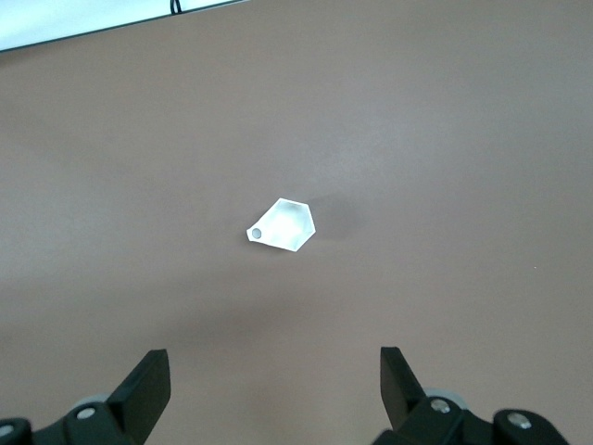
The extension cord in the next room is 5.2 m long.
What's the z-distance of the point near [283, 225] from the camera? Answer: 63 centimeters or so.
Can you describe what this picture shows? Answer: A small, pale, flat angular piece with a round hole near one end lies on a plain surface, with two black gripper fingers at the bottom of the view.
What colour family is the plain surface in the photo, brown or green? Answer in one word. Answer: Brown
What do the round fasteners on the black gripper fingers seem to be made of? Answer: Shiny metal
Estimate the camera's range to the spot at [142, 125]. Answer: Looks like 65 centimeters.
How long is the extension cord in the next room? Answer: The extension cord in the next room is 5.2 m long.
